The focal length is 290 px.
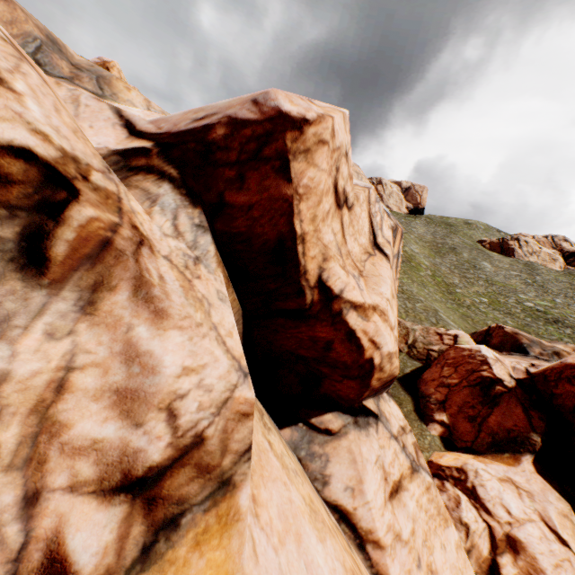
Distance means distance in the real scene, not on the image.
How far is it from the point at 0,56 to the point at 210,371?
510 cm

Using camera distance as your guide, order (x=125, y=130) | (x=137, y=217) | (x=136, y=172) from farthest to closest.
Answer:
(x=125, y=130)
(x=136, y=172)
(x=137, y=217)

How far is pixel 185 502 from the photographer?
153 inches

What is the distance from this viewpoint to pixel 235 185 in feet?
20.2

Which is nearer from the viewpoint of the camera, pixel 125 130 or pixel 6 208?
pixel 6 208

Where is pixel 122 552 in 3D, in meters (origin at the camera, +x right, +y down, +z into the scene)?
(-1.96, 3.15, 3.43)

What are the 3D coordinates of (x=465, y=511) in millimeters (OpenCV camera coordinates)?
(6765, 8503, 10906)

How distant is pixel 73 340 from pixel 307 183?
5.22 metres

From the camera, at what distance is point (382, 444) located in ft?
29.5

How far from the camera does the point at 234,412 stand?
4645mm

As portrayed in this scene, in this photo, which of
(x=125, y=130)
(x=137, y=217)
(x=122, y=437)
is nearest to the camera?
(x=122, y=437)

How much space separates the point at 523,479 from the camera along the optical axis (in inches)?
500

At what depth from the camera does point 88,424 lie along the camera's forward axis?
11.5 ft

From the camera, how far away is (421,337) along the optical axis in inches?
973

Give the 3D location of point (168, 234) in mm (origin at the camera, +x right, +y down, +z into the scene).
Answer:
(-2276, -1022, 5496)

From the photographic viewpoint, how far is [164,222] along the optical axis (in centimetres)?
552

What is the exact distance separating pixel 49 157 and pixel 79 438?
11.2 ft

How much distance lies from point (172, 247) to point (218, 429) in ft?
10.6

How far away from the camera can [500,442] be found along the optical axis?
14516mm

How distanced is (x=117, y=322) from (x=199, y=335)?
45.5 inches

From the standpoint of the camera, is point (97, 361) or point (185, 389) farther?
point (185, 389)

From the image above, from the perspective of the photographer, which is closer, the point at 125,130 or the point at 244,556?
the point at 244,556

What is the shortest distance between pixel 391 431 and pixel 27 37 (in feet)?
65.6
